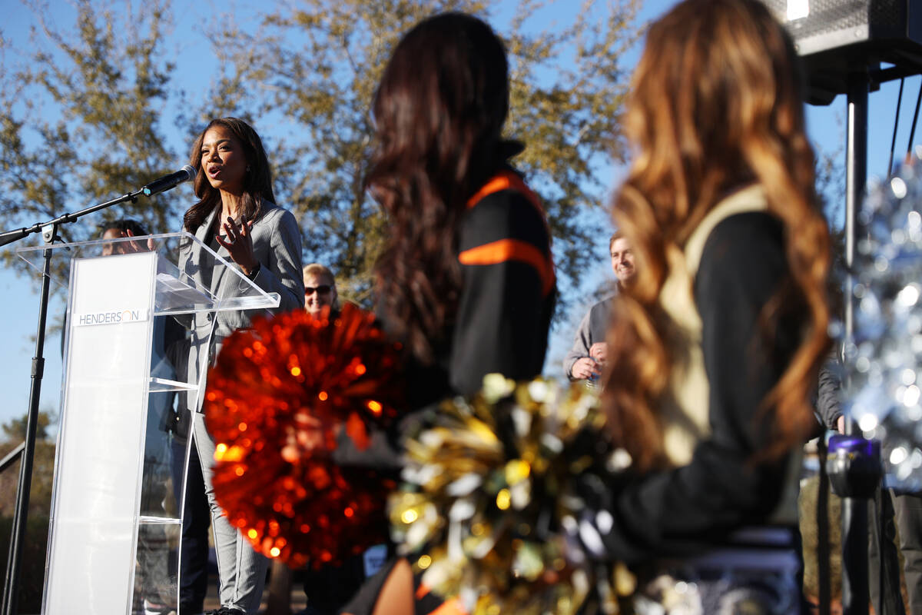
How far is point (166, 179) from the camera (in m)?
3.652
